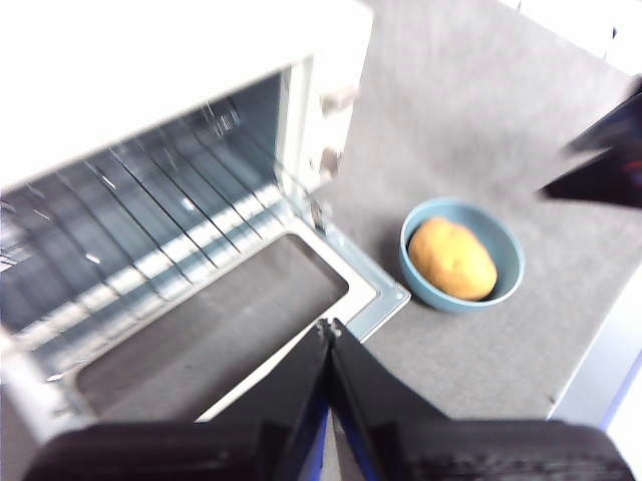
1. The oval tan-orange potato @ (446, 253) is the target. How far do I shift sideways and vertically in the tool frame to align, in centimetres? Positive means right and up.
[+11.2, -9.1]
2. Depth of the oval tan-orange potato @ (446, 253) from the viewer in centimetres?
43.3
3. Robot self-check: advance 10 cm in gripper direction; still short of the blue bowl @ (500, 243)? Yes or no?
yes
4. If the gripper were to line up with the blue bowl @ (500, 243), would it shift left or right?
right
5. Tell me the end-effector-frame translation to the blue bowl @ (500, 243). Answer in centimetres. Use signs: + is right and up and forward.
[+17.5, -9.5, +33.3]
